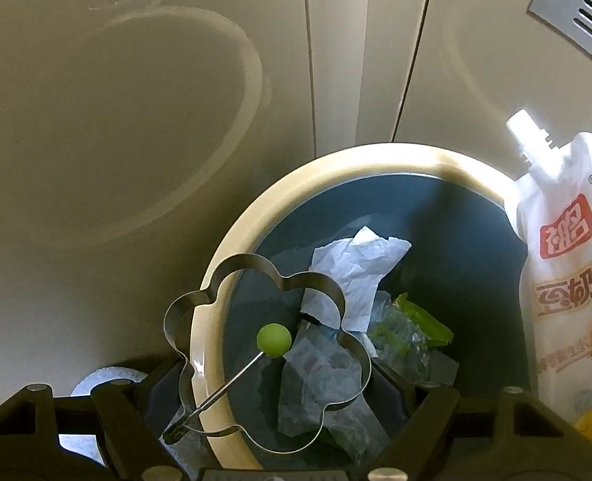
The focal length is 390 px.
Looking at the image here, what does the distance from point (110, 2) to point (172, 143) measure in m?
0.091

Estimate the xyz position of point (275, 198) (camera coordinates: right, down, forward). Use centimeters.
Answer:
(-1.3, -2.8, 25.8)

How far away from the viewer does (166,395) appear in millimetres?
111

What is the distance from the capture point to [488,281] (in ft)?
1.089

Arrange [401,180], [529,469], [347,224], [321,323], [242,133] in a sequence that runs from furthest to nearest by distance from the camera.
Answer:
[321,323]
[347,224]
[401,180]
[242,133]
[529,469]

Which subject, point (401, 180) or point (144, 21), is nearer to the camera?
point (144, 21)

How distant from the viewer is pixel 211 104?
0.197 meters

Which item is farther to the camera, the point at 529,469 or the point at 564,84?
the point at 564,84

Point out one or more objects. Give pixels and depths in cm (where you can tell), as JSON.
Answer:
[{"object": "round bin", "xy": [235, 237], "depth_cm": 24.6}, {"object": "flower-shaped metal ring", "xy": [266, 356]}, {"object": "green wrapper", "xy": [420, 325], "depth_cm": 42.8}]

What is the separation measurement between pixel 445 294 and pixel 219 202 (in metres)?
0.268

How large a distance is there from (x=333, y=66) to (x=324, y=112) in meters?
0.047

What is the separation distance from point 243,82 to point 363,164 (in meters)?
0.108

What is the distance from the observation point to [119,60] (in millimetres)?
130

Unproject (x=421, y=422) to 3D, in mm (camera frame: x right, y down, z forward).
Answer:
(29, 41, 77)

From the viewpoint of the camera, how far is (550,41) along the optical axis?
0.173 m

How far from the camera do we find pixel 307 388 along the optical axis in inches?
15.35

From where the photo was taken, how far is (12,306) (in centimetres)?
15.0

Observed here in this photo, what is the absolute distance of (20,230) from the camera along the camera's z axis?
0.134 meters
